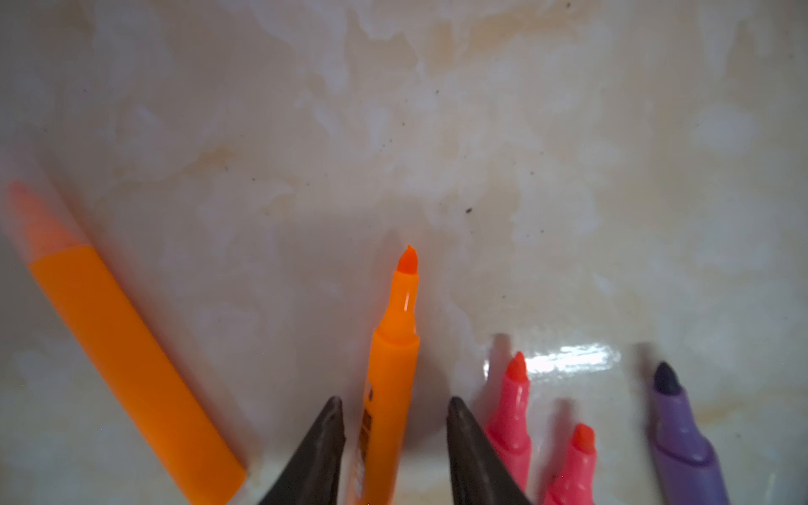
Drawing a vertical divider line midway between the orange pen at (397, 342) and the purple pen at (686, 456), which side of it is the purple pen at (686, 456) on, left or right?

right

Suppose the orange pen at (397, 342) is dragged straight away from the purple pen at (686, 456). Which way does it move in the camera's view, left or right?

left

